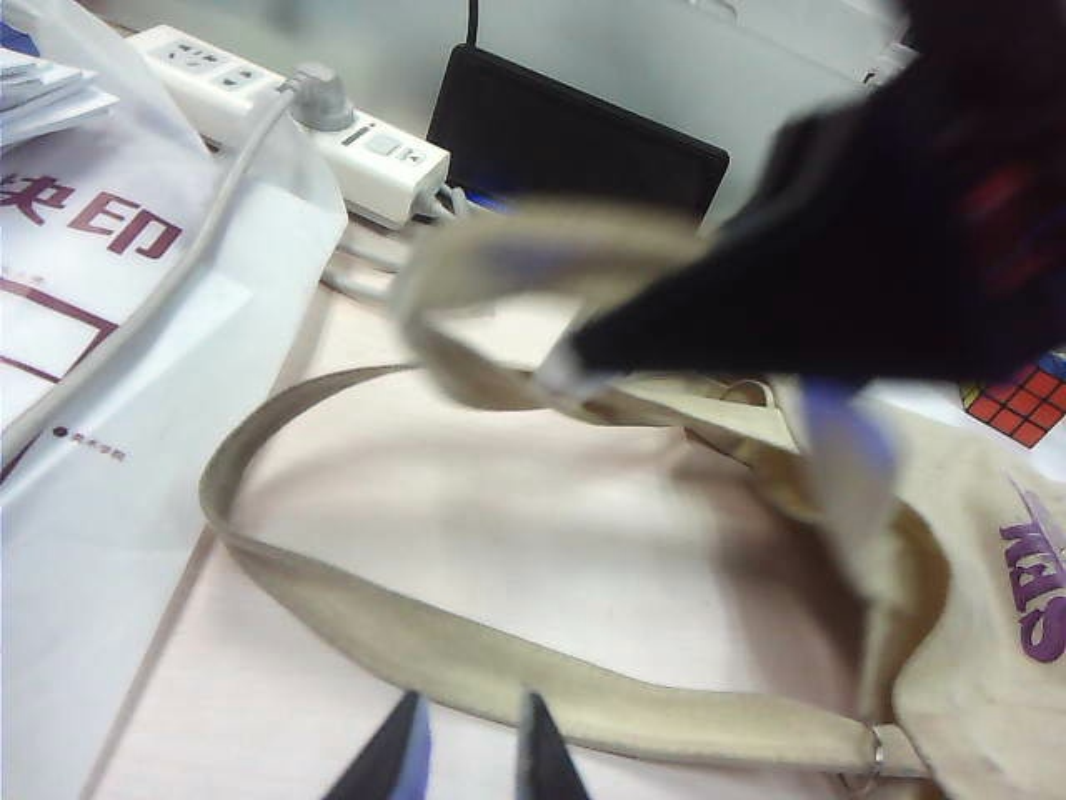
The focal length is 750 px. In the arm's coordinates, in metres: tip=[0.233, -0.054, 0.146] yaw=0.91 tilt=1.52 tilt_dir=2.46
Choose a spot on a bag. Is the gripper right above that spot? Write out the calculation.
Bag: at (960, 582)
Going straight down, the gripper lands: below the picture
Error right in the picture ≈ 0.200 m
Error up in the picture ≈ 0.150 m
Picture right, in the arm's axes = (cos(yaw), sin(yaw)) = (cos(0.91), sin(0.91)) = (0.614, 0.790)
Picture up, in the arm's axes = (-sin(yaw), cos(yaw)) = (-0.790, 0.614)
Move = error right × picture right + error up × picture up = 0.200 × (0.614, 0.790) + 0.150 × (-0.790, 0.614) = (0.004, 0.250) m
Goal = tip + move = (0.233, -0.054) + (0.004, 0.250) = (0.237, 0.196) m
Distance to move = √(0.004² + 0.250²) = 0.250 m
Lined up (within 0.02 m)? 0.250 ≥ 0.02, so no
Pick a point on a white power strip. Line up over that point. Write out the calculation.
White power strip: at (383, 165)
Going straight down, the gripper lands: below the picture
Error right in the picture ≈ -0.071 m
Error up in the picture ≈ 0.380 m
Picture right, in the arm's axes = (cos(yaw), sin(yaw)) = (cos(0.91), sin(0.91)) = (0.614, 0.790)
Picture up, in the arm's axes = (-sin(yaw), cos(yaw)) = (-0.790, 0.614)
Move = error right × picture right + error up × picture up = -0.071 × (0.614, 0.790) + 0.380 × (-0.790, 0.614) = (-0.344, 0.177) m
Goal = tip + move = (0.233, -0.054) + (-0.344, 0.177) = (-0.111, 0.123) m
Distance to move = √((-0.344)² + 0.177²) = 0.387 m
Lined up before the move (within 0.02 m)? 0.387 ≥ 0.02, so no
